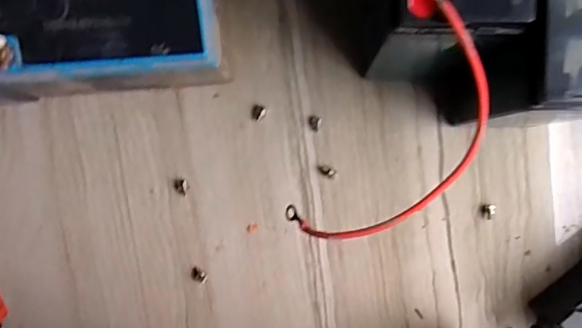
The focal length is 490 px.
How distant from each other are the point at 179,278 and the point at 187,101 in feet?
0.49

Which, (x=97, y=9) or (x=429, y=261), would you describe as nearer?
(x=97, y=9)

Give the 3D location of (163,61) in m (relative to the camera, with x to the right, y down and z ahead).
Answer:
(-0.079, -0.064, 0.338)

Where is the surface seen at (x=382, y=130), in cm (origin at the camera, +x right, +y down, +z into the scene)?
(8.1, -2.9, 42.4)

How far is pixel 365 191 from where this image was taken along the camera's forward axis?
42.6cm

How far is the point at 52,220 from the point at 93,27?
182 mm

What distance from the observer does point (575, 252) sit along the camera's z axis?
1.361ft

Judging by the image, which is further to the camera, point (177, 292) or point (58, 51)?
point (177, 292)

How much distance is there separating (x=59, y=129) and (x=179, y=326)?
0.19 metres

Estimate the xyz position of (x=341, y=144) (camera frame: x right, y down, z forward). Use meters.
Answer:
(0.045, -0.016, 0.425)

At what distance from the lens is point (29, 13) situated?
33.6cm

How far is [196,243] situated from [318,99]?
0.534ft

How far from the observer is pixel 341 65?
424mm

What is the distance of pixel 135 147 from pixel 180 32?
0.14 metres

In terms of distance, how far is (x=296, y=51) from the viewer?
428mm

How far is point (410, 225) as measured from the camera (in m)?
0.42

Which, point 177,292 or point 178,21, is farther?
point 177,292

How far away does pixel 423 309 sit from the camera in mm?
423

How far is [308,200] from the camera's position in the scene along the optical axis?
0.43 meters

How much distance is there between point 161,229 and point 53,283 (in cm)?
9.9

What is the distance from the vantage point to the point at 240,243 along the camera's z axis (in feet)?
1.41
